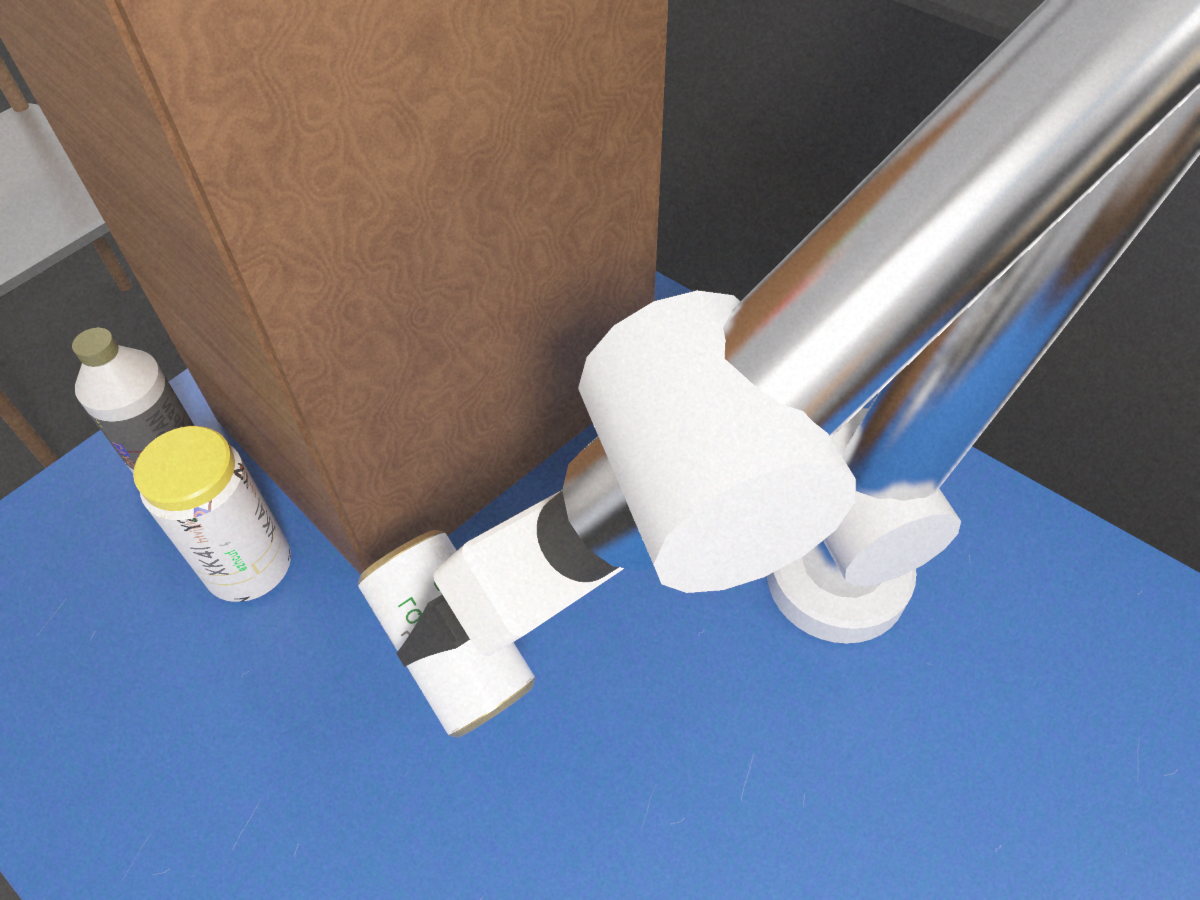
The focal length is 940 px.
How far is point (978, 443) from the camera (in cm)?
113.9
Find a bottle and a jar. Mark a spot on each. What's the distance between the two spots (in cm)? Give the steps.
Bottle: at (125, 394), depth: about 75.6 cm
Jar: at (213, 512), depth: about 66.5 cm
Difference across the image: about 14.0 cm
Depth difference = 75.6 - 66.5 = 9.1 cm
Straight-line distance = sqrt(difference across the image^2 + depth difference^2) = sqrt(14.0^2 + 9.1^2) = 16.7 cm
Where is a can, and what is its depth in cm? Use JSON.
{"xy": [451, 674], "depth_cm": 58.2}
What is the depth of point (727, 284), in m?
1.25
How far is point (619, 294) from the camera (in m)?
0.77
